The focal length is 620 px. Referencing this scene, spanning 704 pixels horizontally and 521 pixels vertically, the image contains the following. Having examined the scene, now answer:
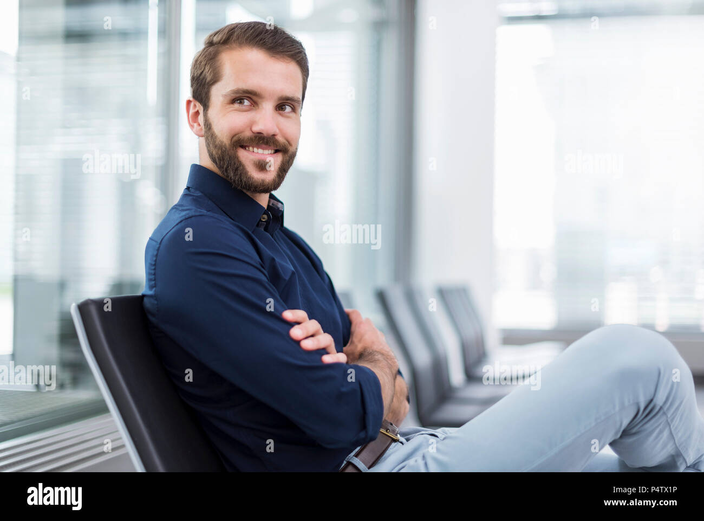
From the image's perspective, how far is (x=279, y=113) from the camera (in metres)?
1.21

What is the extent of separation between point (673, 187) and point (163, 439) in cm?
513

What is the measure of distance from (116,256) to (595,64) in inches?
179

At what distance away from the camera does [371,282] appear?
15.4 feet

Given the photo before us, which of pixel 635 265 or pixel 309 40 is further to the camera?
pixel 635 265

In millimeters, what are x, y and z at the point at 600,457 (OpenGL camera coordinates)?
(532, -421, -1331)

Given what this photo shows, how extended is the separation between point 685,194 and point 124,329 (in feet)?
16.9

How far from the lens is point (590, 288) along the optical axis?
16.9 feet

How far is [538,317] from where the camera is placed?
17.2 ft

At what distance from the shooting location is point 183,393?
1042mm

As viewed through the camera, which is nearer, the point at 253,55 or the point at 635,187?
the point at 253,55

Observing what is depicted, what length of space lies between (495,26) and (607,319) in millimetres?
2607

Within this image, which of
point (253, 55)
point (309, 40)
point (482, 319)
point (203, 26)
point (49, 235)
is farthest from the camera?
point (482, 319)

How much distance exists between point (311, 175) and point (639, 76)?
3.16 metres

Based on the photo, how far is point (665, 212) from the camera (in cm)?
507

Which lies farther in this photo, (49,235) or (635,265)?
(635,265)

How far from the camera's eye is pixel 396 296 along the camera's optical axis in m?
2.37

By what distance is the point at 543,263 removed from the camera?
518 cm

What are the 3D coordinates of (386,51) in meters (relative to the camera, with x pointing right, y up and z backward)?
(0.27, 1.64, -4.86)

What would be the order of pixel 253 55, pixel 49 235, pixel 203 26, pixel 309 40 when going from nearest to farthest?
pixel 253 55 → pixel 49 235 → pixel 203 26 → pixel 309 40

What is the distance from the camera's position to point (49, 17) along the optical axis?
5.39ft

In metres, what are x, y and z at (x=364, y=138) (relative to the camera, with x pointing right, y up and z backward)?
(0.09, 0.88, -4.48)

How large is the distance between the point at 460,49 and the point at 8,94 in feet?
14.1
